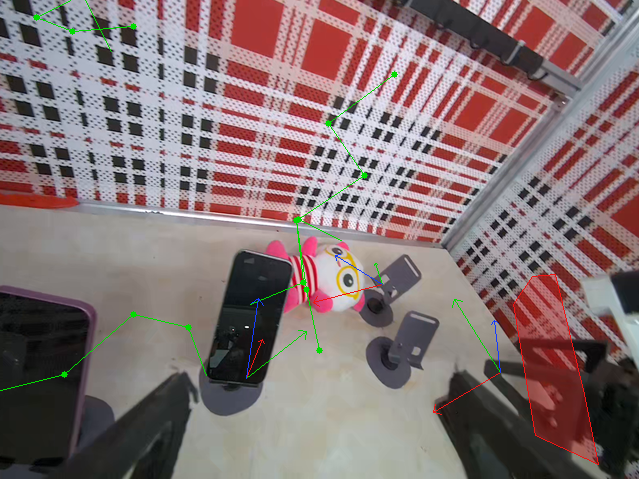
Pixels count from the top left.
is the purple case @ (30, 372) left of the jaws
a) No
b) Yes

b) Yes

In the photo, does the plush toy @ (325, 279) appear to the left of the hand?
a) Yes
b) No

b) No

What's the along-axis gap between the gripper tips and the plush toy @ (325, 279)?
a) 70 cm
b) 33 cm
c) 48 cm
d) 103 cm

b) 33 cm

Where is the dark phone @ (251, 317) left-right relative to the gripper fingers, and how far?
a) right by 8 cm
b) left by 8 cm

b) left by 8 cm

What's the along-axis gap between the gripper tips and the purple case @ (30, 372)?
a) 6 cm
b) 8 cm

b) 8 cm

